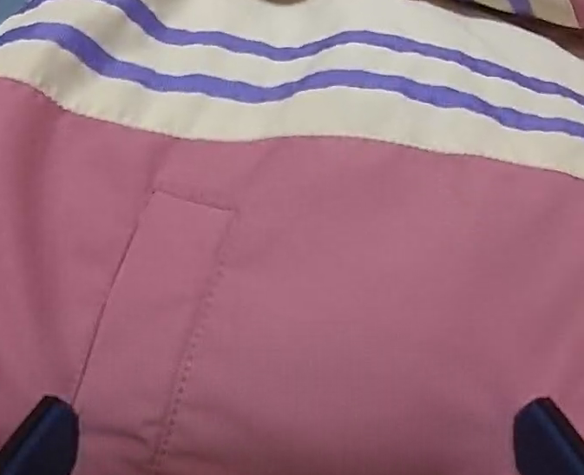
Q1. depth check: pixel (x=568, y=465) vs pixel (x=528, y=234), which is farther
A1. pixel (x=528, y=234)

Q2. How far does pixel (x=375, y=64) lie from the point of view of this shot (cm)? No need to be exact. Number only.
A2. 14

Q3. What is the depth value of pixel (x=401, y=66) (cm)? No need to be exact. Number only.
A3. 14

Q4. How far does pixel (x=375, y=28) lie from the point of view of this shot (cm)? No need to be exact. Number only.
A4. 16

Q5. Quick one: depth of pixel (x=55, y=440) (cm)? No need to be exact. Number only.
A5. 8

